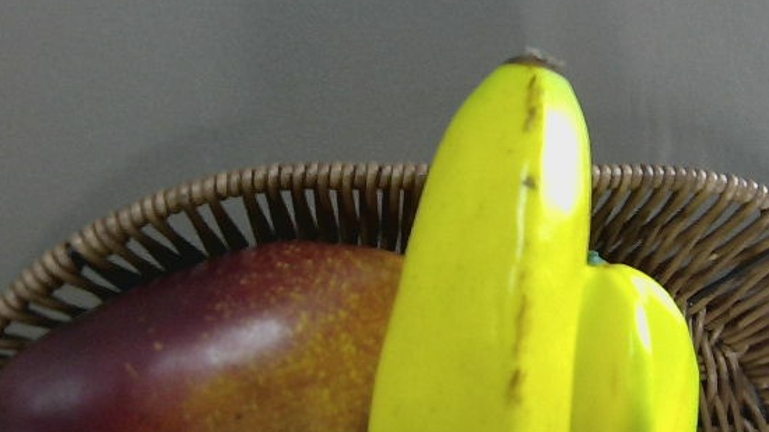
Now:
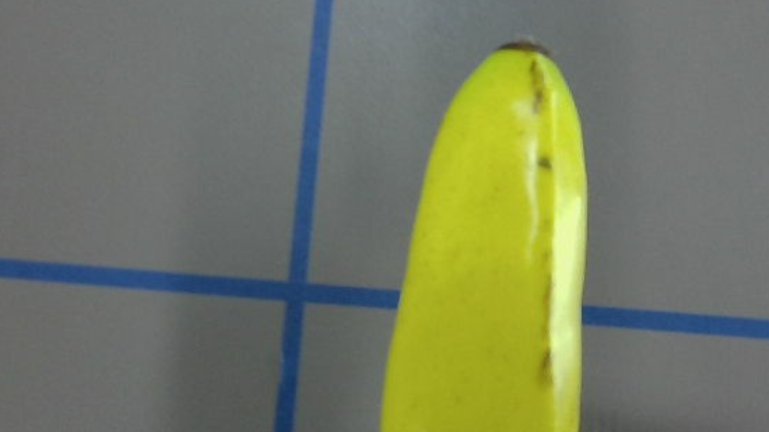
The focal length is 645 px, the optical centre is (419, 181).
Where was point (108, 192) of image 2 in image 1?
out of view
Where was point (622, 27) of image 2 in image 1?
out of view
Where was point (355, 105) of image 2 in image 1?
out of view
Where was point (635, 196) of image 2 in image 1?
out of view
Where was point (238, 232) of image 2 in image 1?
out of view
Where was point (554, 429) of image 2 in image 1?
moved
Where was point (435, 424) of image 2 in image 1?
moved
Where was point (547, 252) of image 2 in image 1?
moved
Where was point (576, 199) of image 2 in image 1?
moved
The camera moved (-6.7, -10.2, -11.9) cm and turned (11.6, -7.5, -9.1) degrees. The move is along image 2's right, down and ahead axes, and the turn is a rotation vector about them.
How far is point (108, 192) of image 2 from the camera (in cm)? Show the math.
Match in image 1: out of view, so can't triangulate
Estimated depth ≈ 35.1 cm
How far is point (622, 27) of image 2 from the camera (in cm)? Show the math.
Match in image 1: out of view, so can't triangulate
Estimated depth ≈ 36.5 cm
